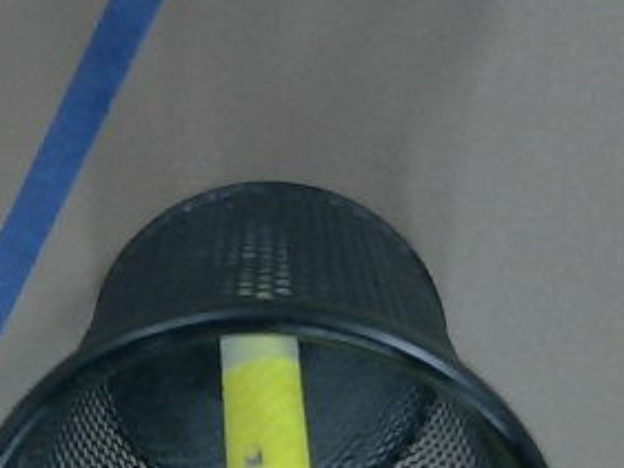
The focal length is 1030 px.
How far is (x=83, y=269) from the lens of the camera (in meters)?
0.231

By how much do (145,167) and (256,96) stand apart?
29mm

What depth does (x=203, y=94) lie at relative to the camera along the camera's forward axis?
0.222 meters

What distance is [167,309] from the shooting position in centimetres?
13.9

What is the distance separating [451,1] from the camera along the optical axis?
0.720ft

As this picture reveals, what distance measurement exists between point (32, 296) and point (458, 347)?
99 mm

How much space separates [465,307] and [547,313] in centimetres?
1.9

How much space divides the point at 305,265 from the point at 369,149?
0.191 feet

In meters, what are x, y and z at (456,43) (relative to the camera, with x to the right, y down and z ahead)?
(0.030, -0.040, 0.222)

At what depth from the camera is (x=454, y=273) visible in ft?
0.770

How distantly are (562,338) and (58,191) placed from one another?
0.119 m

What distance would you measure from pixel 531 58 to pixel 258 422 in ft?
0.325

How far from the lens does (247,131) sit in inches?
8.84

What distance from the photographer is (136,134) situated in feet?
0.734

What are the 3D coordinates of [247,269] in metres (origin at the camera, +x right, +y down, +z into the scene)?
(-0.011, 0.006, 0.173)

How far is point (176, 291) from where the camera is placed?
0.578ft

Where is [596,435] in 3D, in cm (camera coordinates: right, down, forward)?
(6.7, 4.8, 24.6)

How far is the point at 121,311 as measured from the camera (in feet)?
0.635
